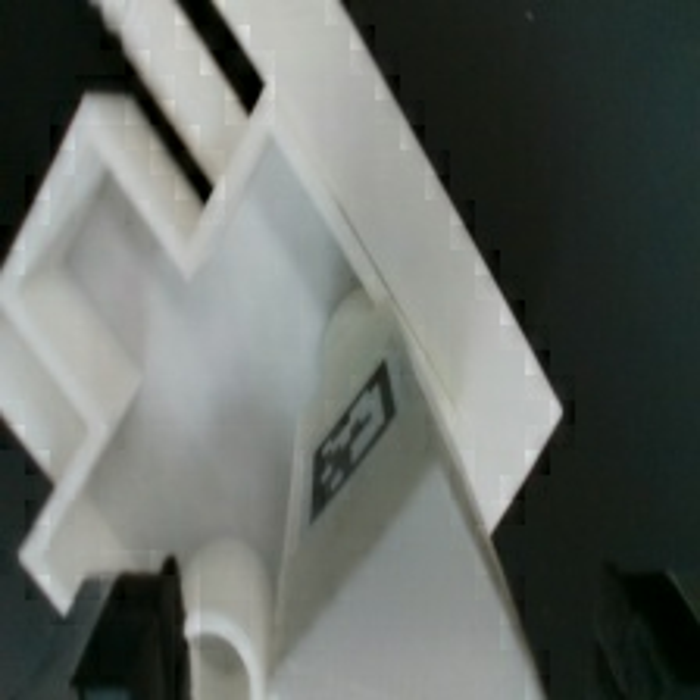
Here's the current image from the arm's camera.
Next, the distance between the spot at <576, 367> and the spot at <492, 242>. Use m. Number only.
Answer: 0.039
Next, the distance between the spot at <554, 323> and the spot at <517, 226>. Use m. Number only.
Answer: 0.023
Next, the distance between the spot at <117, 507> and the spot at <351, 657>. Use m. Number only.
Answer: 0.121
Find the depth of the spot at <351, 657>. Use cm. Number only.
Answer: 7.3
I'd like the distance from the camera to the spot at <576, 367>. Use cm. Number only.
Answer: 16.8
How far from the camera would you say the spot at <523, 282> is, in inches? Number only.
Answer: 6.4
